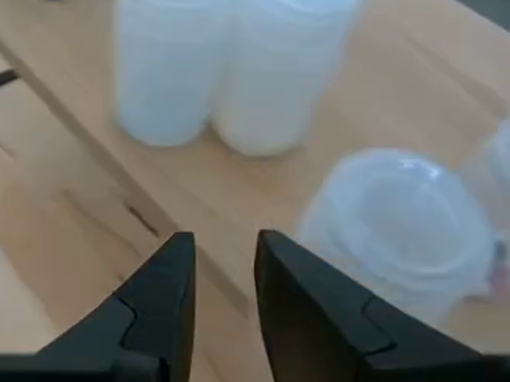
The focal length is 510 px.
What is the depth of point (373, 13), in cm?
24.3
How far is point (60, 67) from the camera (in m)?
0.200
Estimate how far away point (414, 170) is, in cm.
13.4
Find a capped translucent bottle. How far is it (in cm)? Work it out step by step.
Pixel: (398, 226)
Endpoints: (328, 177), (490, 282)
Apparent span = √((490 − 328)² + (282 − 177)²) = 193 px
Actual span ≈ 4.6 cm
Distance = focal length × actual span ÷ apparent span = 510 × 4.6 ÷ 193 = 12.2 cm
